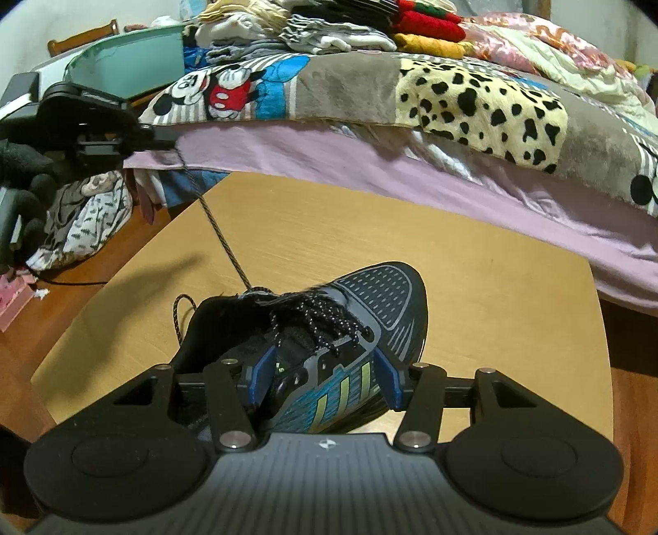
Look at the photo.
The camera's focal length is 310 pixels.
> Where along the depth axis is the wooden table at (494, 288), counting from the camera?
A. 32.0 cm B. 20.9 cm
A
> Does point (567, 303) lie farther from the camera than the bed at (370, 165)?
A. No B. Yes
A
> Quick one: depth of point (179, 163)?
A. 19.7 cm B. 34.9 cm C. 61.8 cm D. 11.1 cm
C
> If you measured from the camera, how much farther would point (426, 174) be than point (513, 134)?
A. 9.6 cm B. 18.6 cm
A
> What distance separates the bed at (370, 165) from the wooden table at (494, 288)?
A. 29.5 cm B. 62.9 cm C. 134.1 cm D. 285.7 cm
A
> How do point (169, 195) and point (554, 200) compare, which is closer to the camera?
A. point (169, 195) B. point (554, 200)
B
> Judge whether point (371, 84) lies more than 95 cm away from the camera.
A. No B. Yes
A
